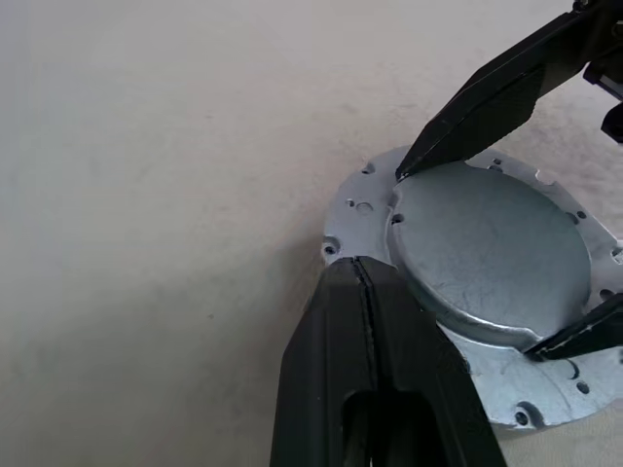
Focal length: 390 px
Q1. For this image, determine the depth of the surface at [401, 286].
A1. 8.3 cm

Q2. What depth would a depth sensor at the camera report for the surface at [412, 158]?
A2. 12.2 cm

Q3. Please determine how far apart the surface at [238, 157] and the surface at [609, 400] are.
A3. 15.5 cm

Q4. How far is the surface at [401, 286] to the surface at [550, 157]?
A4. 15.8 cm

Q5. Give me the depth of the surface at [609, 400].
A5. 9.5 cm

